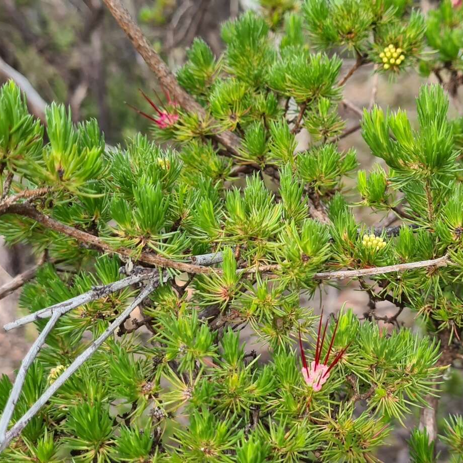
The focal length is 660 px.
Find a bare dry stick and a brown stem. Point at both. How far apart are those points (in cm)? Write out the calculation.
Bare dry stick: pixel (78, 301), depth ≈ 19.6 cm
Brown stem: pixel (105, 245), depth ≈ 19.9 cm
Difference in the image plane ≈ 1.8 cm
Depth difference = 19.9 − 19.6 = 0.3 cm
Straight-line distance = √(difference in the image plane² + depth difference²) = √(1.8² + 0.3²) = 1.8 cm
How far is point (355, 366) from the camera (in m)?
0.212
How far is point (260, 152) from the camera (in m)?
0.254
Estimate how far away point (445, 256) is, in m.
0.215
